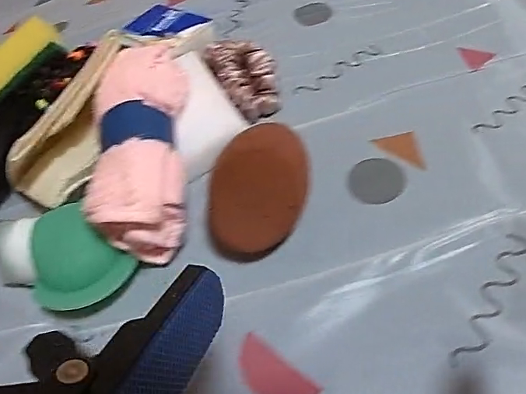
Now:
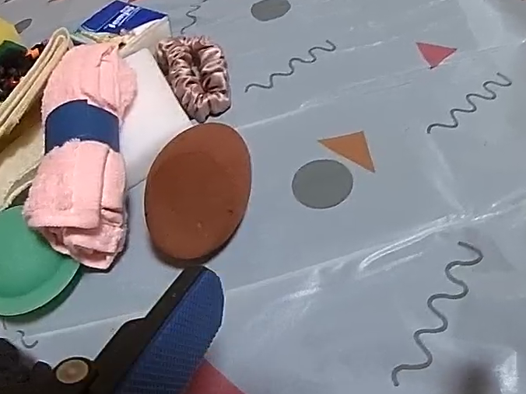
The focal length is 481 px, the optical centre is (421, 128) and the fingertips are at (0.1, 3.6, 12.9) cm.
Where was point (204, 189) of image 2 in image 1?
[267, 185]
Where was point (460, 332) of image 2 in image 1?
[512, 316]
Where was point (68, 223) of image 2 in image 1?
[133, 218]
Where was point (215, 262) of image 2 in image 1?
[275, 255]
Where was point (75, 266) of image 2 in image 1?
[132, 261]
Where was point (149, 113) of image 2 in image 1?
[202, 113]
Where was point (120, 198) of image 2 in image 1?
[182, 194]
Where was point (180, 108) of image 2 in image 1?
[233, 109]
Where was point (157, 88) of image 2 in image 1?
[209, 89]
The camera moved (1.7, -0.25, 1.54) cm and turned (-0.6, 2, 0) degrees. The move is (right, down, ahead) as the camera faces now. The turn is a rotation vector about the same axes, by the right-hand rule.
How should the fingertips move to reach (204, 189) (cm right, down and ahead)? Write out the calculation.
In image 1: (267, 185)
Lens distortion: too large to triangulate
Depth by eye ≈ 19.0 cm
Right of the camera ≈ -9.3 cm
Down from the camera ≈ 2.6 cm
Offset = (right, down, depth) - fingertips = (-9.3, 2.6, 19.0) - (0.1, 3.6, 12.9) = (-9.4, -1.0, 6.1) cm
Between the fingers? no
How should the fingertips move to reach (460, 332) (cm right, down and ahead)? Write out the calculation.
In image 1: (512, 316)
Lens distortion: too large to triangulate
Depth by eye ≈ 18.0 cm
Right of the camera ≈ 1.6 cm
Down from the camera ≈ 8.2 cm
Offset = (right, down, depth) - fingertips = (1.6, 8.2, 18.0) - (0.1, 3.6, 12.9) = (1.5, 4.6, 5.1) cm
Between the fingers? no
